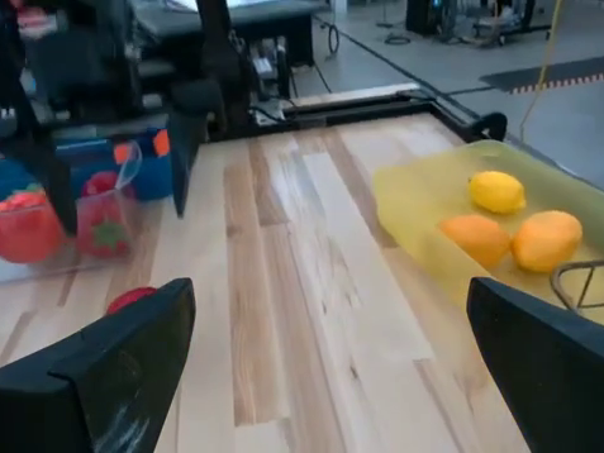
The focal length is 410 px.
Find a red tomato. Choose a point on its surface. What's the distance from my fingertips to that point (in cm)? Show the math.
Where the fingertips would meet: at (335, 298), depth: about 10.9 cm
Red tomato: at (23, 230), depth: about 44.3 cm
Forward = object depth - fingertip depth = 44.3 - 10.9 = 33.4 cm
Right of the fingertips: about -30.6 cm
Down from the fingertips: about -1.6 cm
Straight-line distance = sqrt(forward^2 + right^2 + down^2) = sqrt(33.4^2 + (-30.6)^2 + (-1.6)^2) = 45.3 cm
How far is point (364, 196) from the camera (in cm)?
56.8
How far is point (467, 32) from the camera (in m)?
4.333
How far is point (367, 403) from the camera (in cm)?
32.3
